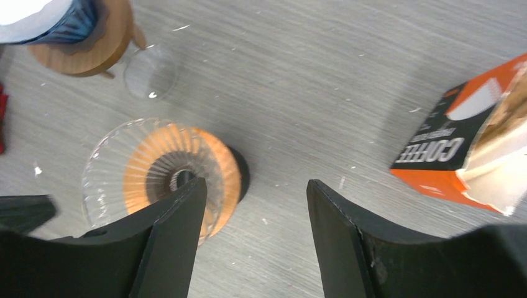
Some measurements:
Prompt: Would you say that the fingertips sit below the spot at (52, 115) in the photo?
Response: Yes

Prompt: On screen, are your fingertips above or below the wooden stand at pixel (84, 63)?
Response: Below

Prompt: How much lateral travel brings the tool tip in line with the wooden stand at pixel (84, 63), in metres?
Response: left: 0.152

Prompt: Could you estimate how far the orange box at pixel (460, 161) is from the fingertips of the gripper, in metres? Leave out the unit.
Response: 0.187

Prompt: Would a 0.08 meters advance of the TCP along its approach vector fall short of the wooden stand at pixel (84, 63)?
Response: Yes

